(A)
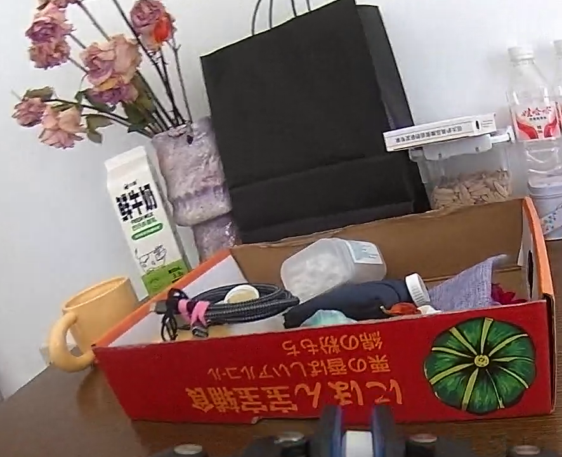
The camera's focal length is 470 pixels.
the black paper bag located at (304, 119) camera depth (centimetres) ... 60
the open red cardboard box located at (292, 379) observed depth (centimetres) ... 27
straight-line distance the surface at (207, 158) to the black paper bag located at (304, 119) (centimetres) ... 17
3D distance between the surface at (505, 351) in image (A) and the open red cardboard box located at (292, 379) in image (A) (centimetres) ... 13
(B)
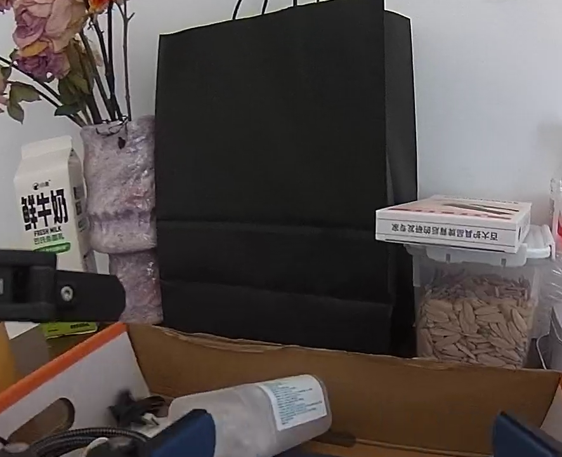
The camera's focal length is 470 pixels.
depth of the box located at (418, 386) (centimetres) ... 27
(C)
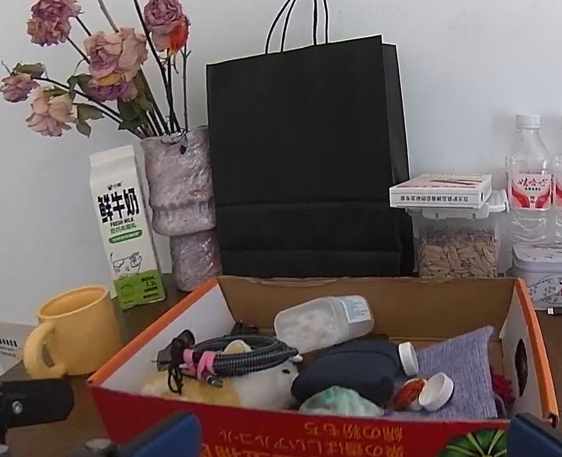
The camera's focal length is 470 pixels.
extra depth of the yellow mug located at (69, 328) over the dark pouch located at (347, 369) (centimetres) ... 16
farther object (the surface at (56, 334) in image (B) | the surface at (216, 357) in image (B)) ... surface at (56, 334) in image (B)
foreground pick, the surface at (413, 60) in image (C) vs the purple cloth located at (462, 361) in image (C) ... purple cloth located at (462, 361) in image (C)
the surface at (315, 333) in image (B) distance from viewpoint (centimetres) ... 43
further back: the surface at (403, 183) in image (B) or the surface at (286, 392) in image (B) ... surface at (403, 183) in image (B)
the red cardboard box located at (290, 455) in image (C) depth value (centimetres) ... 28
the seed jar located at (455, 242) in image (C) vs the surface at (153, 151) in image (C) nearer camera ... seed jar located at (455, 242) in image (C)
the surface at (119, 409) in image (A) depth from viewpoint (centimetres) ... 39
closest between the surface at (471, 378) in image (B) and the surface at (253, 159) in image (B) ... surface at (471, 378) in image (B)
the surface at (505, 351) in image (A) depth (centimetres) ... 21
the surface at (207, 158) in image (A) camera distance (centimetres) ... 69
